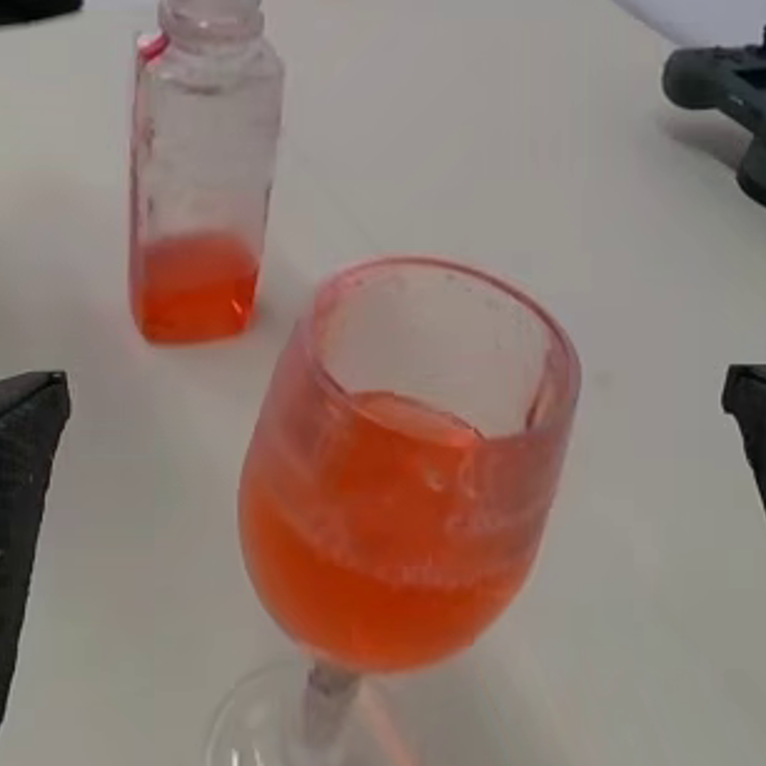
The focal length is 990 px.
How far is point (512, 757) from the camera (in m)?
0.311
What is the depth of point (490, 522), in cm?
20.3
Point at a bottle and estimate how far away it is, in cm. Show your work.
Pixel: (205, 108)
Edge pixels: (130, 151), (272, 160)
Apparent span = √((272 - 130)² + (160 - 151)²) = 142 px
True span ≈ 5.9 cm
Distance from the camera = focal length × true span / apparent span = 990 × 5.9 / 142 = 41.1 cm
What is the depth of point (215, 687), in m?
0.316
